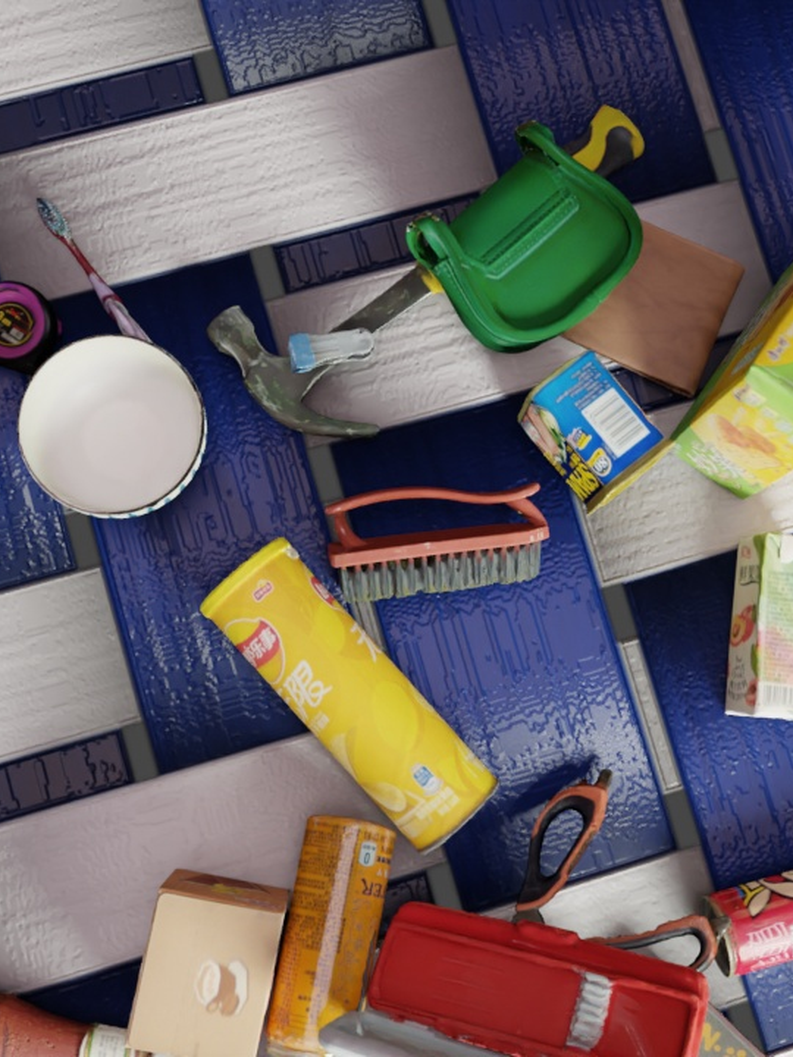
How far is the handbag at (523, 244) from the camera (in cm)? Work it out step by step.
Edges: (452, 305), (642, 137)
Real size across the line of sight ≈ 16.4 cm
Size in pixels = √((642 - 452)² + (305 - 137)²) = 254 px
Focal length ≈ 1350 px
Depth = focal length · real size / size in pixels = 1350 · 16.4 / 254 = 87.2 cm
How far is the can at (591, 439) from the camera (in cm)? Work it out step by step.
Edges: (541, 383), (621, 481)
Real size across the line of sight ≈ 8.3 cm
Size in pixels = √((621 - 541)² + (481 - 383)²) = 127 px
Depth = focal length · real size / size in pixels = 1350 · 8.3 / 127 = 88.2 cm
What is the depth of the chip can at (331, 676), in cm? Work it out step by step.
Edges: (237, 568), (466, 822)
Real size across the line of sight ≈ 21.9 cm
Size in pixels = √((466 - 237)² + (822 - 568)²) = 342 px
Depth = focal length · real size / size in pixels = 1350 · 21.9 / 342 = 86.4 cm
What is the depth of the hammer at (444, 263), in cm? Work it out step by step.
Edges: (246, 390), (645, 145)
Real size across the line of sight ≈ 32.0 cm
Size in pixels = √((645 - 246)² + (390 - 145)²) = 468 px
Depth = focal length · real size / size in pixels = 1350 · 32.0 / 468 = 92.3 cm
